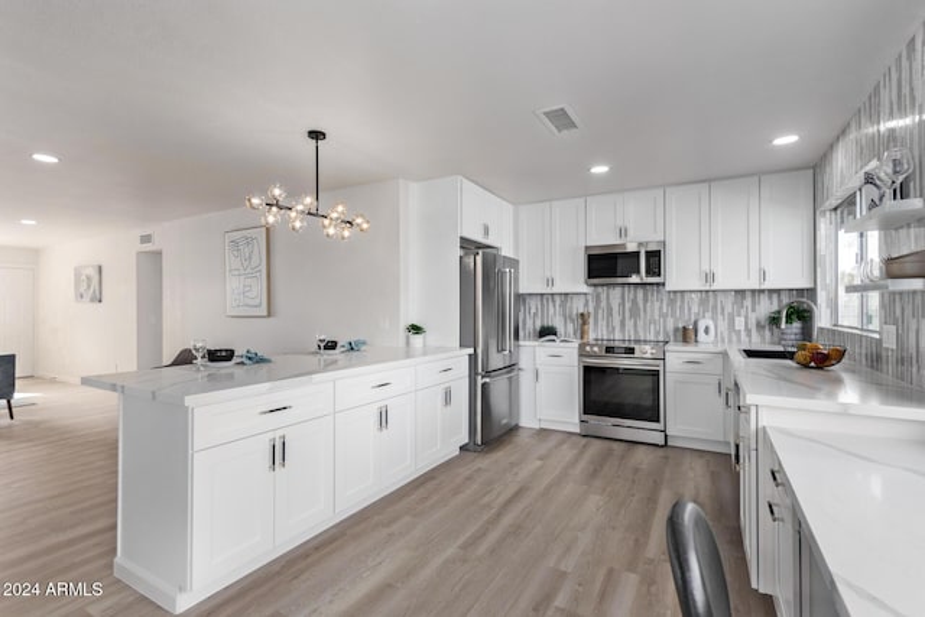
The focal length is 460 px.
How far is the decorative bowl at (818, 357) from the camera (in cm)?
249.2
